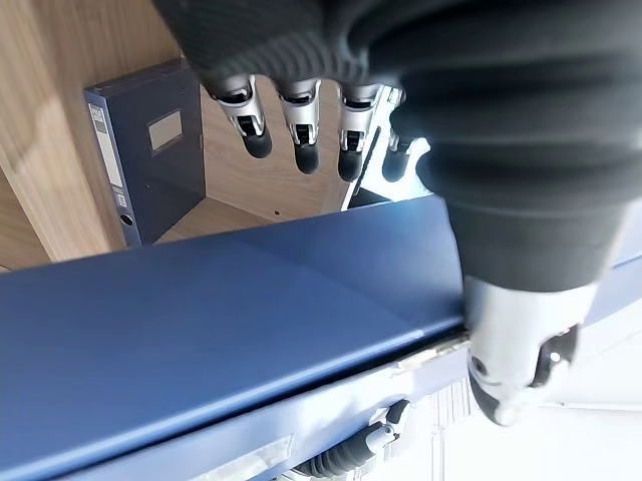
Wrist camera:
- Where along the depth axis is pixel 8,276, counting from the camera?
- 10.4 cm
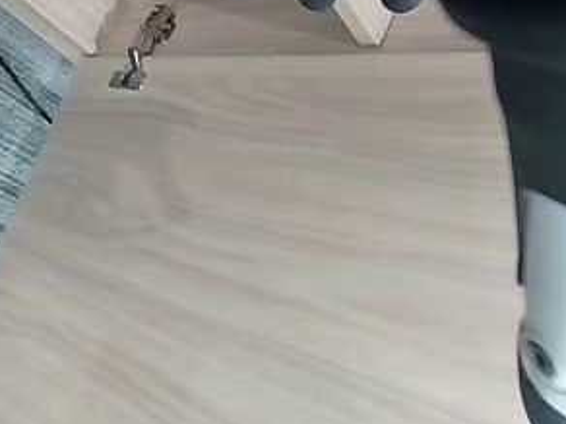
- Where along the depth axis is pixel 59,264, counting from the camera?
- 62.4 cm
